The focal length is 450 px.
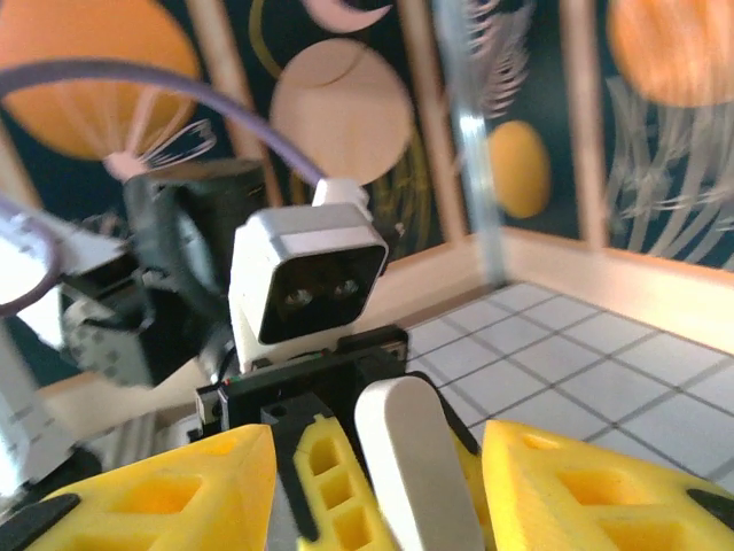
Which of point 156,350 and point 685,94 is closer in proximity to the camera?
point 156,350

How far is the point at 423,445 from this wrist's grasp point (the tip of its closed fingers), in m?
0.04

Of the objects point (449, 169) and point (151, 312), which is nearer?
point (151, 312)

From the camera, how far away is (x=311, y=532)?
12.5cm

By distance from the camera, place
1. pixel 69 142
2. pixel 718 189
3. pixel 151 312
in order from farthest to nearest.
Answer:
pixel 69 142 > pixel 718 189 > pixel 151 312

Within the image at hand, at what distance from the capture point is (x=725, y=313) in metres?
0.56

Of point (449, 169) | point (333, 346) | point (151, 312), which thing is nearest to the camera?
point (333, 346)

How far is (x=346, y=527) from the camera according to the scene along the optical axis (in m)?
0.13

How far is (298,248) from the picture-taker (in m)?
0.13

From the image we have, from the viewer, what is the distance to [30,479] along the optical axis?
16.52 inches

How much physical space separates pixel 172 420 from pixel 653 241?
2.709ft

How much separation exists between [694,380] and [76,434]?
0.93 metres

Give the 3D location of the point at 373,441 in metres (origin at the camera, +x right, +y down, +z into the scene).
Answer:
(0.002, 0.046, 0.130)

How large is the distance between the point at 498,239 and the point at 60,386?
0.85 metres

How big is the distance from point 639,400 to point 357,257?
530 millimetres

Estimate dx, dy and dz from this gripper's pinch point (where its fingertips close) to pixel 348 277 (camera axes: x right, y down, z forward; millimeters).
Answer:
(-8, -35, 56)

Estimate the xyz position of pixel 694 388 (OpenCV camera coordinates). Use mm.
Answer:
(386, 128, 528)

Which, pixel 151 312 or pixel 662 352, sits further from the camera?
pixel 662 352

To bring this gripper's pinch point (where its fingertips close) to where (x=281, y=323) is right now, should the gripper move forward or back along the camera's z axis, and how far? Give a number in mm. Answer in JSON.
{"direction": "forward", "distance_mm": 56}

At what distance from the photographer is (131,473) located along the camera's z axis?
70 mm

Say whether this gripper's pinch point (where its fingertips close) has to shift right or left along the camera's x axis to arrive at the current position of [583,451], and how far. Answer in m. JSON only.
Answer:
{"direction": "right", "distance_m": 0.033}

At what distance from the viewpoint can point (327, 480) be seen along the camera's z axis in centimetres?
13.8

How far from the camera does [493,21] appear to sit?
75.9 centimetres

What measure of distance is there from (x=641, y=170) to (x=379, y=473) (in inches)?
24.82

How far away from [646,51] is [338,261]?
60.1cm

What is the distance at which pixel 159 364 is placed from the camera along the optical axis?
0.817ft

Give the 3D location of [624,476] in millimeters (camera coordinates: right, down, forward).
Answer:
(39, 30, 67)
